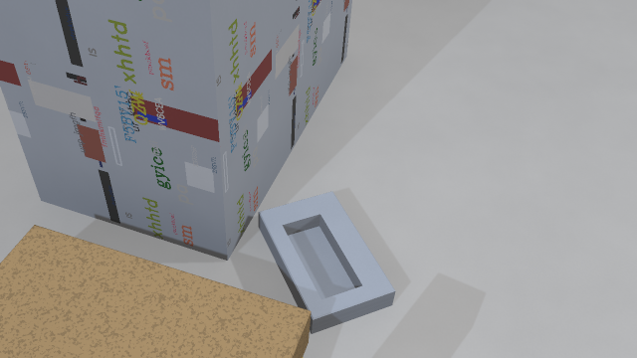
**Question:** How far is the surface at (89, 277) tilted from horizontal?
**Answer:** ~0°

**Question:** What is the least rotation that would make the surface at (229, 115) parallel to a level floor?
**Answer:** ~90°

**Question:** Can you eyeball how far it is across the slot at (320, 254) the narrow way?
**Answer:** ~19 mm

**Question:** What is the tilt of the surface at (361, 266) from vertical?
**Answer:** ~90°

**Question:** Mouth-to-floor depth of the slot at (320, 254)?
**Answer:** ~9 mm

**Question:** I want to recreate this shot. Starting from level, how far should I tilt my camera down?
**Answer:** ~44°

